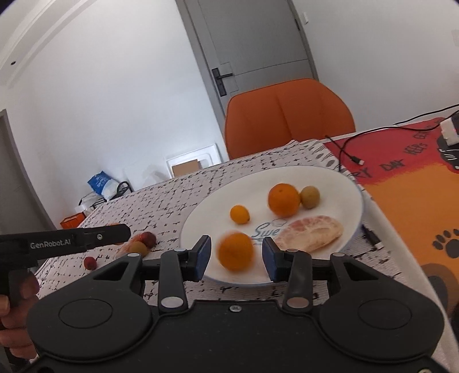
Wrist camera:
Side to side, the width of the small orange fruit @ <284, 200> is about 0.039 m.
The range from the camera to the small orange fruit @ <284, 200> is 0.242 m.
The white plate has a depth from the camera of 0.216 m.
